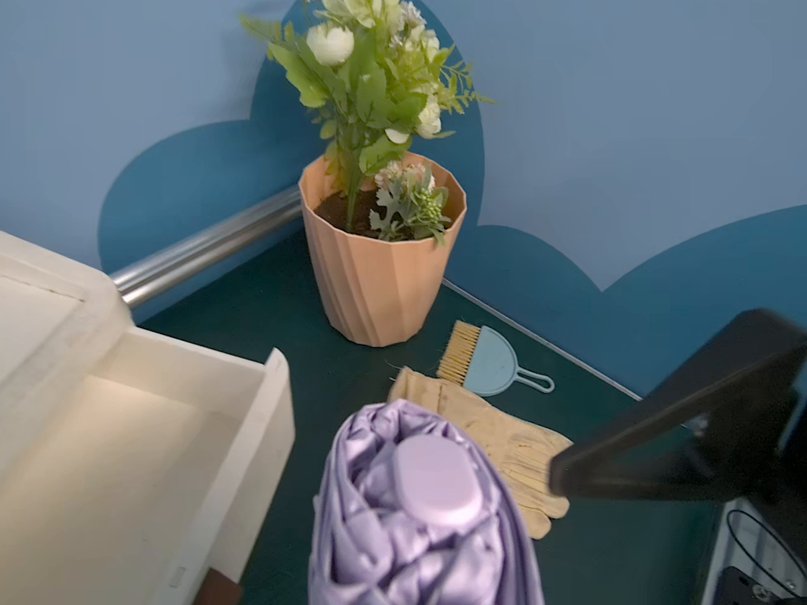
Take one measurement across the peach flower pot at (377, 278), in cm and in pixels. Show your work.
True size ~ 16.6 cm
Opposite edges: (310, 254), (452, 246)
Apparent size = sqrt((452 - 310)**2 + (254 - 246)**2) = 142 px
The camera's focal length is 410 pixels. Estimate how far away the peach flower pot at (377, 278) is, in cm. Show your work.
Depth = focal length * true size / apparent size = 410 * 16.6 / 142 = 47.9 cm
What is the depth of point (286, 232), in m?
0.67
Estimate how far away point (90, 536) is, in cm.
25.7
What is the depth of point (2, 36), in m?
0.34
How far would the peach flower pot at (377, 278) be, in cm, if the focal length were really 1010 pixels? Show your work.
Depth = focal length * true size / apparent size = 1010 * 16.6 / 142 = 118.1 cm
